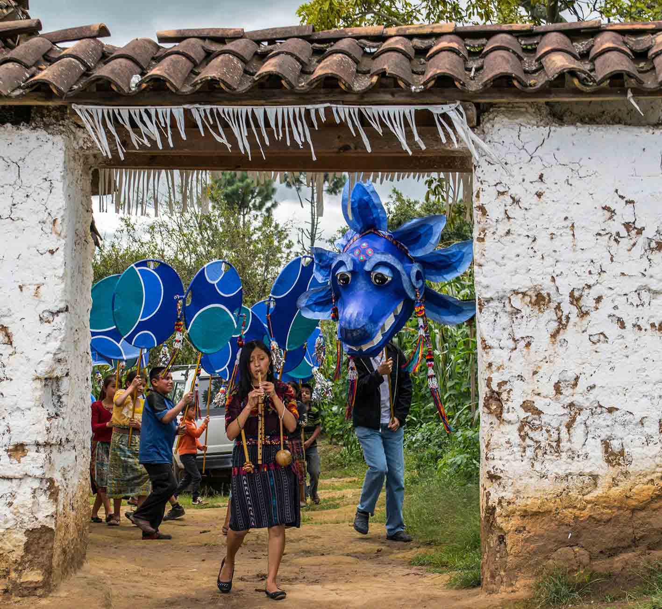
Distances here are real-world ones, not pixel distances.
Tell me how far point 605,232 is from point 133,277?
340 cm

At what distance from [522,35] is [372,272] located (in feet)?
5.75

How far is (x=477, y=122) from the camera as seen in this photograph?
4934 mm

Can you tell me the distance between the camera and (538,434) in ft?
15.5

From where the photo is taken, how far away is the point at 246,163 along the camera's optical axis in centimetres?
568

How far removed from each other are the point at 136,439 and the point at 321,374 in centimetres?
209

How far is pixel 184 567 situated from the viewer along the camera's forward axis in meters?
6.56

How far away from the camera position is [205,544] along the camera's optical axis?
24.8 ft

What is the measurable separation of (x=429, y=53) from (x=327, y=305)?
6.64 ft

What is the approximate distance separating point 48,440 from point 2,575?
0.79 metres

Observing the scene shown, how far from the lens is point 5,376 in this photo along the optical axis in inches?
193

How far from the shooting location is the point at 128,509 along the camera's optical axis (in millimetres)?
10445

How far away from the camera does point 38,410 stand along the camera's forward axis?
16.0 feet

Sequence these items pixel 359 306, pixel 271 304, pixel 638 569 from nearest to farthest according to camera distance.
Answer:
pixel 638 569 < pixel 359 306 < pixel 271 304

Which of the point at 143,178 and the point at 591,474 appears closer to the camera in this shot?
the point at 591,474

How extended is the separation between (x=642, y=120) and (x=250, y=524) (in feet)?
11.0

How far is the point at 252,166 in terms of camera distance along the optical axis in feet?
18.8

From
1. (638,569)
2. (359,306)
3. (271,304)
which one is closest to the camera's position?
(638,569)

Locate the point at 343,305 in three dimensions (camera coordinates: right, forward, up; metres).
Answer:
(0.08, 5.68, 0.00)

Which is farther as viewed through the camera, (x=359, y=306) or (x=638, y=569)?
(x=359, y=306)

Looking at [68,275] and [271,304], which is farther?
[271,304]

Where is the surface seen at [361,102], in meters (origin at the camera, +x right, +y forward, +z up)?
(0.17, 4.69, 1.12)

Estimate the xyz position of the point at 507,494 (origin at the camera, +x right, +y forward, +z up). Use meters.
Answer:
(0.98, 4.73, -1.06)
